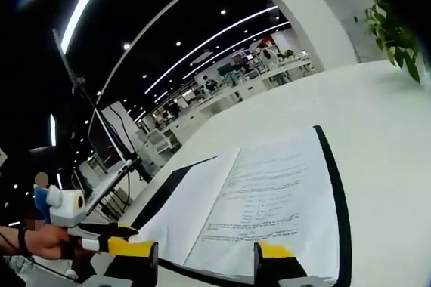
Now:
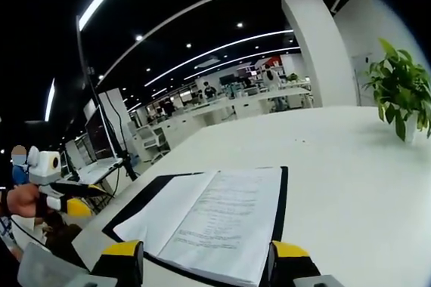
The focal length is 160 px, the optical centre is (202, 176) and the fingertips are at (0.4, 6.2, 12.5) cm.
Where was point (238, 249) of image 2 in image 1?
[299, 233]
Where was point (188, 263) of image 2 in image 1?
[229, 269]
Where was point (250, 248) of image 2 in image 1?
[316, 229]
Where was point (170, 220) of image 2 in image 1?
[195, 215]
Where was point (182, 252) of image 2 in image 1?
[217, 254]
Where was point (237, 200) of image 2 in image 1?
[276, 171]
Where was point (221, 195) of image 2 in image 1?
[253, 171]
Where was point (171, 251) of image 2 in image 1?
[202, 256]
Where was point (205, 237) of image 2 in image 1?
[245, 227]
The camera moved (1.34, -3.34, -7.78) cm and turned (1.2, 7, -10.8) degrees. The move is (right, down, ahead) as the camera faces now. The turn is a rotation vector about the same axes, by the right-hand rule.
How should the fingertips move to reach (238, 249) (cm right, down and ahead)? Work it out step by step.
Same point in image 1: (299, 233)
Lens distortion: too large to triangulate
Estimated depth ≈ 21.8 cm
Right of the camera ≈ 5.4 cm
Down from the camera ≈ 11.0 cm
From the fingertips = (right, down, depth) - fingertips = (5.4, 11.0, 21.8) - (0.4, 6.2, 12.5) = (5.0, 4.8, 9.3) cm
Between the fingers? no
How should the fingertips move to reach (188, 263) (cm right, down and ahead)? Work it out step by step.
Same point in image 1: (229, 269)
Lens distortion: too large to triangulate
Estimated depth ≈ 22.4 cm
Right of the camera ≈ -2.2 cm
Down from the camera ≈ 13.8 cm
From the fingertips = (right, down, depth) - fingertips = (-2.2, 13.8, 22.4) - (0.4, 6.2, 12.5) = (-2.6, 7.6, 9.9) cm
Between the fingers? no
